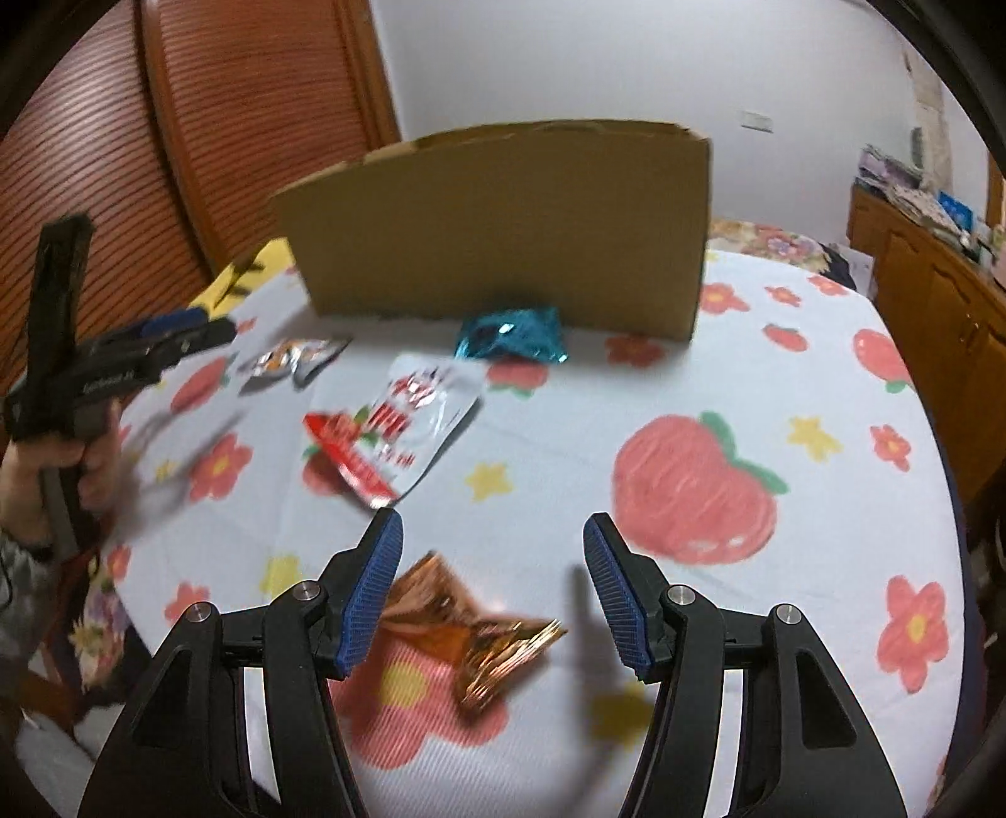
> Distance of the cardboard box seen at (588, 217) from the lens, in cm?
Around 17.9 cm
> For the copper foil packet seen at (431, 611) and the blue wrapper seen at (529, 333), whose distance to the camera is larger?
The blue wrapper
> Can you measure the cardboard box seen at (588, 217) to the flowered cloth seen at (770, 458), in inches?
Around 5.9 in
